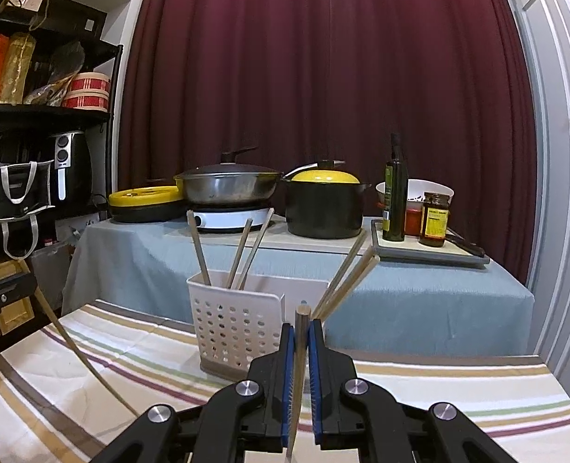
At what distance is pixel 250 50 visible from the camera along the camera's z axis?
104.7 centimetres

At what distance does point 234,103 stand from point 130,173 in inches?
22.78

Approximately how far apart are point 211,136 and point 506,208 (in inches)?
45.40

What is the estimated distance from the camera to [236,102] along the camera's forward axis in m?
1.11

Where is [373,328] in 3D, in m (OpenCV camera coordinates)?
(0.179, 0.195, 0.533)

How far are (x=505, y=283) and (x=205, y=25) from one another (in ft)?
4.79

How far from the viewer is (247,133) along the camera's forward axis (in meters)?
1.13

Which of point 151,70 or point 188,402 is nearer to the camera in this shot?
point 188,402

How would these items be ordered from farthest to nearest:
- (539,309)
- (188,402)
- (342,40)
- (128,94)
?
(128,94)
(342,40)
(539,309)
(188,402)

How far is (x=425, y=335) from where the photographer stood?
1.662 feet

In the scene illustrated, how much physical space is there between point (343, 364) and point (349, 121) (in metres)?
1.03

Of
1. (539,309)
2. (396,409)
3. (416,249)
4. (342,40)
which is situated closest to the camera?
(396,409)

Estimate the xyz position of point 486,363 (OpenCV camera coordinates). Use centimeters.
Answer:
(34.3, 21.7, 35.4)

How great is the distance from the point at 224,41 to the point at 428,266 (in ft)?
3.96

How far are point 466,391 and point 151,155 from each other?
55.13 inches

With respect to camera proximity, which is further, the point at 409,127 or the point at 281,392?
the point at 409,127

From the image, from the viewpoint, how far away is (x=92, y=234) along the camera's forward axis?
0.77 metres

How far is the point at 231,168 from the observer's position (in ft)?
2.50

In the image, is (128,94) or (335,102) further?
(128,94)

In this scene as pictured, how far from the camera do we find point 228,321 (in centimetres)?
34.8

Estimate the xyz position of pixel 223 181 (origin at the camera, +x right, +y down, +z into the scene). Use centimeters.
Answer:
(-15.6, -12.9, 70.9)

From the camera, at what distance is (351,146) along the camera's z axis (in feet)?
3.29

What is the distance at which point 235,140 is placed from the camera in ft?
3.79
